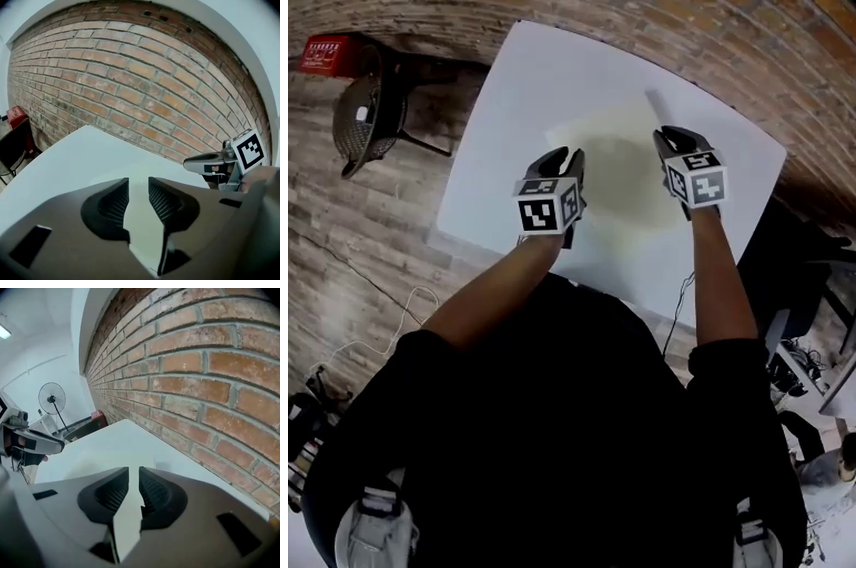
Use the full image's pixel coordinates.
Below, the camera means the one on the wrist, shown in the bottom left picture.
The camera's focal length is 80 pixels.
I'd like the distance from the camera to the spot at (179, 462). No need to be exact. 25 cm
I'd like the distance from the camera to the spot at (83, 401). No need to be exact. 212 cm
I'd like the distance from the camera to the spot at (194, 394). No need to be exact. 17 cm
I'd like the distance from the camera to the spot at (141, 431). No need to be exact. 42 cm
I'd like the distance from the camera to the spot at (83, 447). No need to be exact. 36 cm
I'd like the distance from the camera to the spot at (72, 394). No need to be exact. 185 cm
